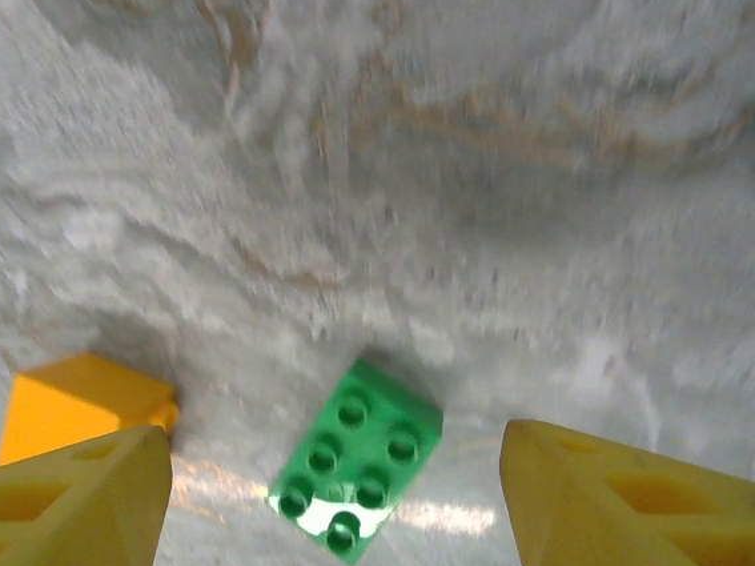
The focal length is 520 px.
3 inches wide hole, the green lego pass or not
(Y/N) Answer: Y
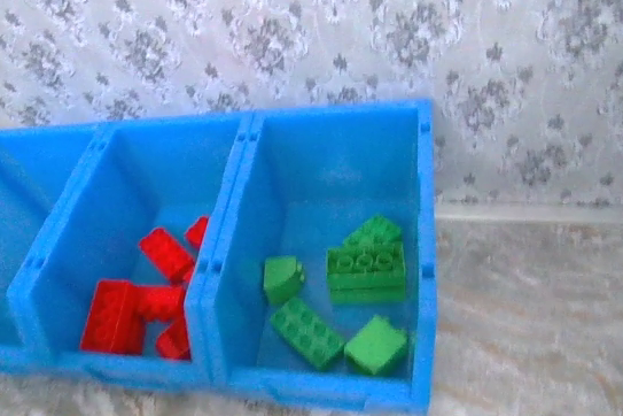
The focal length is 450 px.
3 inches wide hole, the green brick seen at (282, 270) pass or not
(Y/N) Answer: Y
